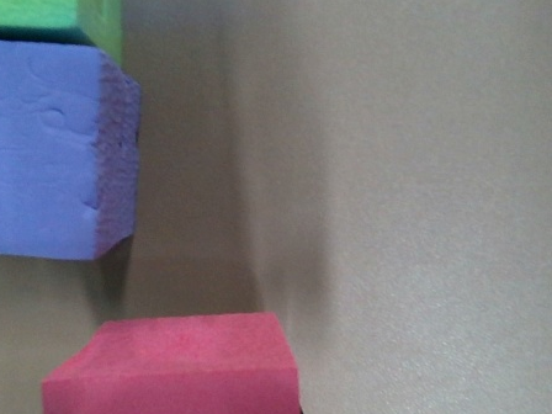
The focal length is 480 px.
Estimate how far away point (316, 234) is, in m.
0.18
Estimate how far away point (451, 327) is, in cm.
17.8
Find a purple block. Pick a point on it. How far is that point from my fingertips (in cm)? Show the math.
Where the fingertips would meet: at (190, 407), depth ~ 16.4 cm
Purple block: at (12, 136), depth ~ 13.1 cm
Ahead = object depth - fingertip depth = 13.1 - 16.4 = -3.3 cm
Right of the fingertips ~ -4.7 cm
Down from the fingertips ~ -8.7 cm
Straight-line distance = sqrt(ahead**2 + right**2 + down**2) = sqrt((-3.3)**2 + (-4.7)**2 + (-8.7)**2) = 10.4 cm
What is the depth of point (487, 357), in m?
0.18
